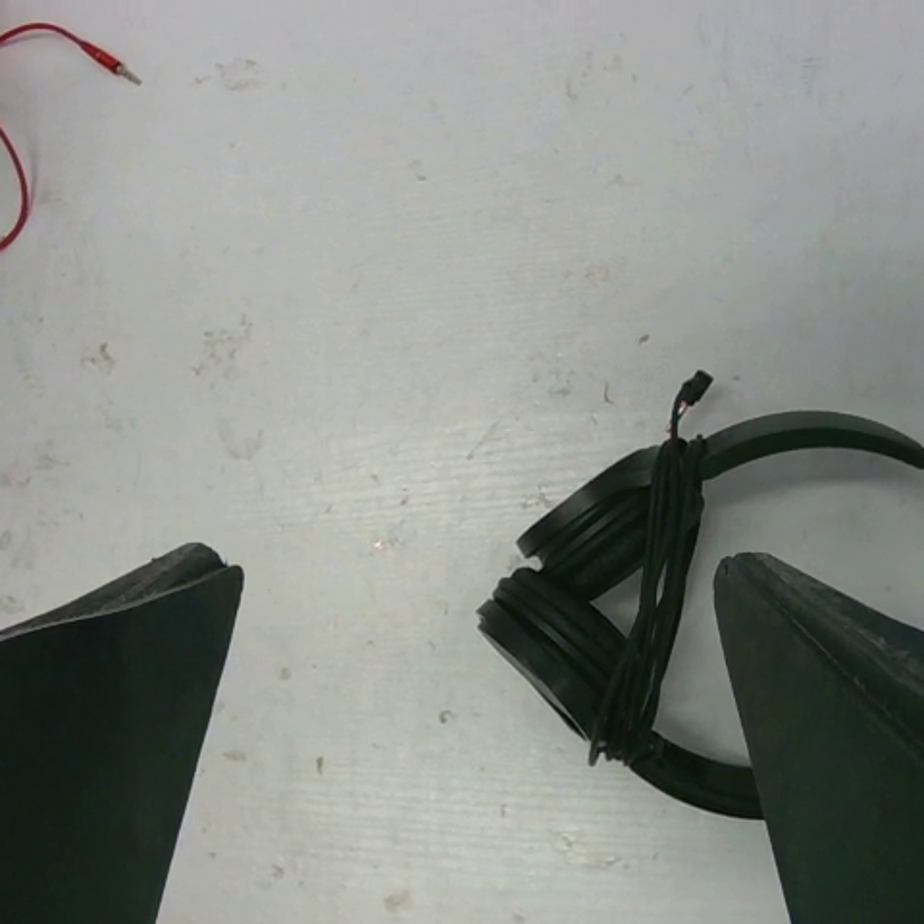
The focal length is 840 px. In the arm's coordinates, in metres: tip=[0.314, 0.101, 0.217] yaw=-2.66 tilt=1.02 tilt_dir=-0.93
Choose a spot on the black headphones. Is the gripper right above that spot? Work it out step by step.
Black headphones: pixel (543, 624)
Where the gripper would land: (581, 565)
Gap right in the image ≈ -0.013 m
Gap up in the image ≈ -0.020 m
Image right, in the arm's axes = (cos(yaw), sin(yaw)) = (cos(-2.66), sin(-2.66)) = (-0.886, -0.463)
Image up, in the arm's axes = (-sin(yaw), cos(yaw)) = (0.463, -0.886)
Move = gap right · image right + gap up · image up = -0.013 · (-0.886, -0.463) + (-0.020) · (0.463, -0.886) = (0.002, 0.024) m
New position = tip + move = (0.314, 0.101) + (0.002, 0.024) = (0.316, 0.125) m
Length of the move = √(0.002² + 0.024²) = 0.024 m
Lined up (within 0.02 m)? 0.024 ≥ 0.02, so no
